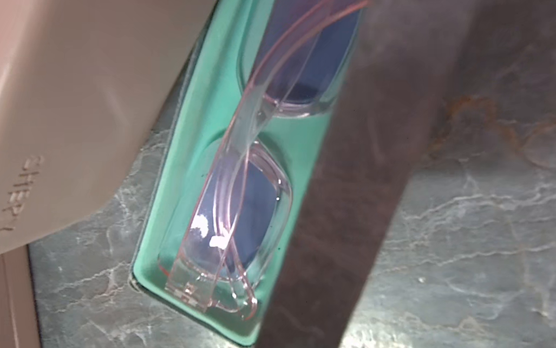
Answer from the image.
deeper of the point at <236, 339> and the point at <205, 10> = point at <236, 339>
camera distance the point at <137, 302> minus the point at <530, 57> (centimetres) = 6
the point at <144, 56> ↔ the point at <137, 302> distance (centimetres) = 12
the point at <144, 56> depth (from camera) (centimetres) = 11
farther of the point at <81, 120> and the point at <526, 17> = point at <526, 17>
the point at <526, 17>–the point at <236, 339> distance (centimetres) = 17
